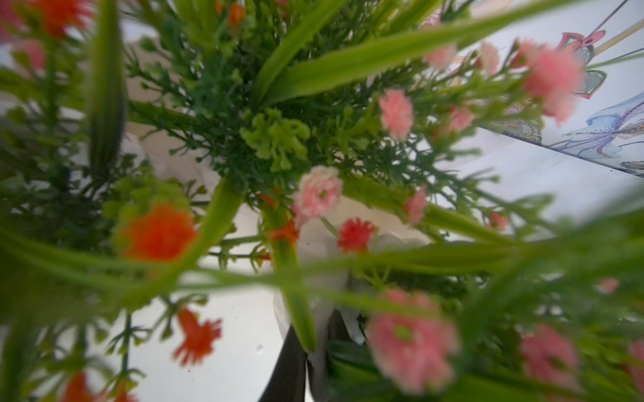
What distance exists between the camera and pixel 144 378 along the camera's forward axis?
146mm

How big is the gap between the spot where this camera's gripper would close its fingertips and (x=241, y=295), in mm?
100

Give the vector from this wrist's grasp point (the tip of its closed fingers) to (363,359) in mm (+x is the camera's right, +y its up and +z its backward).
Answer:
(13, 6, 30)

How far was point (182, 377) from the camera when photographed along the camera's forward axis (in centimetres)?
15.3

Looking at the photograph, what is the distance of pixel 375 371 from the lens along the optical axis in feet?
0.20

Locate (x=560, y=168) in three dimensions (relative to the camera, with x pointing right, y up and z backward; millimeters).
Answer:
(362, 38, -338)

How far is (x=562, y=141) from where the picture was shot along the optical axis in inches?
13.22

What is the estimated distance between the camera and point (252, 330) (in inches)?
6.73

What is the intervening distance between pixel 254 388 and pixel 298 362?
0.451 ft

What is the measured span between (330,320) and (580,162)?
507 mm

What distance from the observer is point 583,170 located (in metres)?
0.36

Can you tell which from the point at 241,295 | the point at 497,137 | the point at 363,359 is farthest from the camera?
the point at 497,137

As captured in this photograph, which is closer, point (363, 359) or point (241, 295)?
point (363, 359)

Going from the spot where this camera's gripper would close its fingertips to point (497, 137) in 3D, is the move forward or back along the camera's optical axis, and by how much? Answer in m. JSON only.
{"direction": "forward", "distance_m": 0.213}

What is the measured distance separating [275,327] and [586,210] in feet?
1.48

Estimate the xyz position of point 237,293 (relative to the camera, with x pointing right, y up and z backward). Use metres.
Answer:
(-0.061, -0.069, -0.169)

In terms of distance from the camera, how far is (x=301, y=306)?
0.242 ft

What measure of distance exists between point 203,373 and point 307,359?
13.6 centimetres

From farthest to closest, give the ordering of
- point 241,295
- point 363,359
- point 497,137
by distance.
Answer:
point 497,137, point 241,295, point 363,359

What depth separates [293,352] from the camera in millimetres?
70

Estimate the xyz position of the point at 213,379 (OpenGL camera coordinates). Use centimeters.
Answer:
(-7.4, -12.1, -15.8)

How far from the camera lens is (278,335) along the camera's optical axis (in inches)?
6.93

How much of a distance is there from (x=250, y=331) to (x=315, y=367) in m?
0.12

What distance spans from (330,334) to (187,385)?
14.2 cm

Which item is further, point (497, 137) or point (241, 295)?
point (497, 137)
